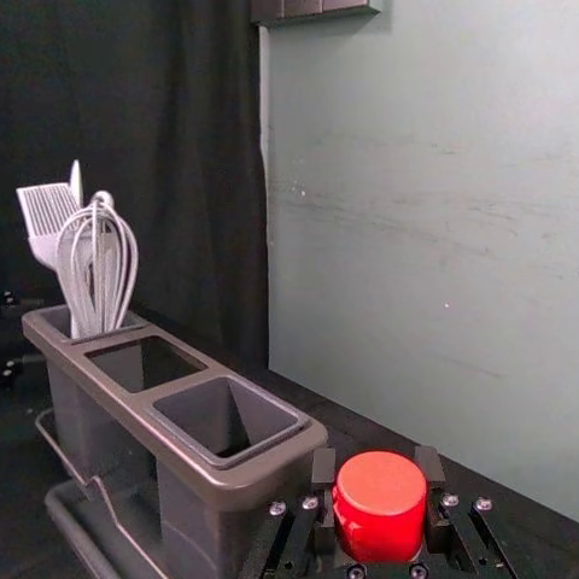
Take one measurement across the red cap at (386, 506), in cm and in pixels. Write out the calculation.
Actual size ≈ 2.6 cm
Endpoints: (333, 506), (426, 506)
Size in pixels = 426 − 333 = 93 px
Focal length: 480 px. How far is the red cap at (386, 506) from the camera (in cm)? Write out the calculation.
Distance = focal length × actual size / size in pixels = 480 × 2.6 / 93 = 13.4 cm
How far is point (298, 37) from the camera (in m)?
0.841
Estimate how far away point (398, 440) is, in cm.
48.3
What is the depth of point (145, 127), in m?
0.837
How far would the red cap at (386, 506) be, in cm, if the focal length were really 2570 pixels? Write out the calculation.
Distance = focal length × actual size / size in pixels = 2570 × 2.6 / 93 = 71.8 cm
